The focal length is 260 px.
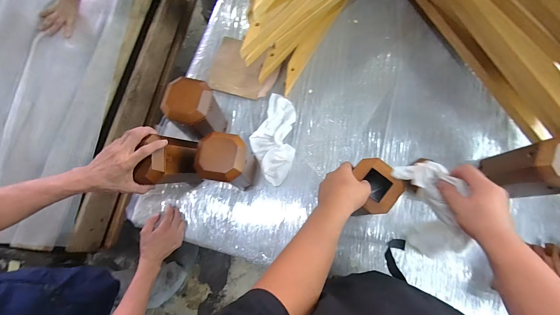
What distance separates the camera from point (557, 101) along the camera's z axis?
1.743ft

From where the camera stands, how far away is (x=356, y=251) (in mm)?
640

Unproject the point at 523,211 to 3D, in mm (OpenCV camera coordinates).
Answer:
(619, 138, 660)

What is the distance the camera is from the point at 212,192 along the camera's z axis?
0.682 m

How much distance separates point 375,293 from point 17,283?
67.5 cm

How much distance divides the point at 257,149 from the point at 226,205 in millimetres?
168

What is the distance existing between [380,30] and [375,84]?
18.8cm

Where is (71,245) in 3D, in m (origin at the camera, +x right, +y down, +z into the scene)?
(-0.655, 0.275, 0.814)

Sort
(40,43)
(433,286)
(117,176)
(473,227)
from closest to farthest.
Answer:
(473,227)
(117,176)
(433,286)
(40,43)

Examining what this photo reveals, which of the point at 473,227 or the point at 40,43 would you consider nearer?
the point at 473,227

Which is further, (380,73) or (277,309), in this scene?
(380,73)

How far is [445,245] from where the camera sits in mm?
499

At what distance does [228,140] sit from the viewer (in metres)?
0.512

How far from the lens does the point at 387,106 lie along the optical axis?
0.730m

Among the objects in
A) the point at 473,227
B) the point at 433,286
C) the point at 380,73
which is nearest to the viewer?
the point at 473,227

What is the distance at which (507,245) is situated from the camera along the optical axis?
380 mm

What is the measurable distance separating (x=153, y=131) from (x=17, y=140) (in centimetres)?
60.2

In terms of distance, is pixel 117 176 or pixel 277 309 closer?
pixel 277 309

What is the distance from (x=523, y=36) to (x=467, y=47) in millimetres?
139

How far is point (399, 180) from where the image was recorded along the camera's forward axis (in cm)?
50.1

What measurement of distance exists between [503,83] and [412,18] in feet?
1.084

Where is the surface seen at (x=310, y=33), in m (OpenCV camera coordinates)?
(0.088, -0.355, 0.740)

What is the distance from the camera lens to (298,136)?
2.326 feet
